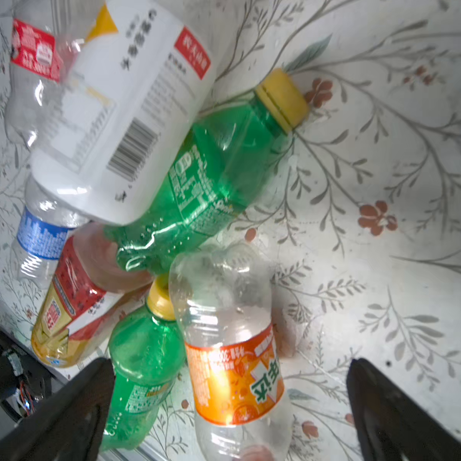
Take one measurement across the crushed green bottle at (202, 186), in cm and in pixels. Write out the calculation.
Physical span ≈ 15.3 cm
Edges: (132, 270), (291, 81)
Apparent span = √((291 - 132)² + (270 - 81)²) = 247 px
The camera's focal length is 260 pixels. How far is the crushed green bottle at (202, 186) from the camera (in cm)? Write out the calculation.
Distance from the camera = focal length · physical span / apparent span = 260 · 15.3 / 247 = 16.1 cm
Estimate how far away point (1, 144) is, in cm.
38.6
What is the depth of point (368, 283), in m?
0.15
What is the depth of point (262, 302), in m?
0.16
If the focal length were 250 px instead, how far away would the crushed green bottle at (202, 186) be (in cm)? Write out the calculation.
Distance from the camera = focal length · physical span / apparent span = 250 · 15.3 / 247 = 15.5 cm
